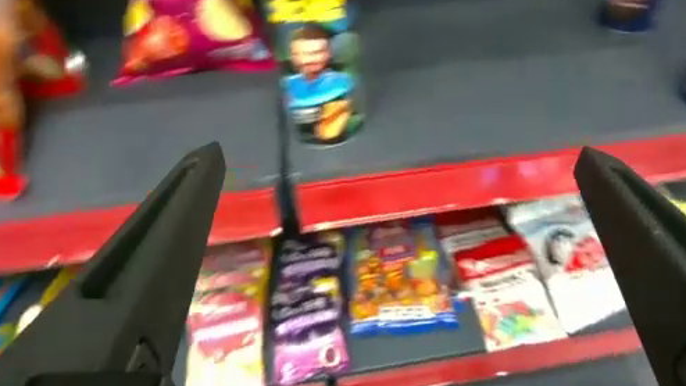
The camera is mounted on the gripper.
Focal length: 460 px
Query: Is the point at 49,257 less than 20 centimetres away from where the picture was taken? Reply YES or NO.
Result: NO
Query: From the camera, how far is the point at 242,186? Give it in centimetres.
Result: 36.6 centimetres
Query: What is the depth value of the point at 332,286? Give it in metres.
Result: 0.741 metres
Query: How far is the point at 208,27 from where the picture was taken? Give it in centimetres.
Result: 45.4 centimetres
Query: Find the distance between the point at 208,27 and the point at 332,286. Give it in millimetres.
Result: 446 millimetres
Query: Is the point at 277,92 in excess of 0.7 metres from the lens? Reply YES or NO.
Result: NO
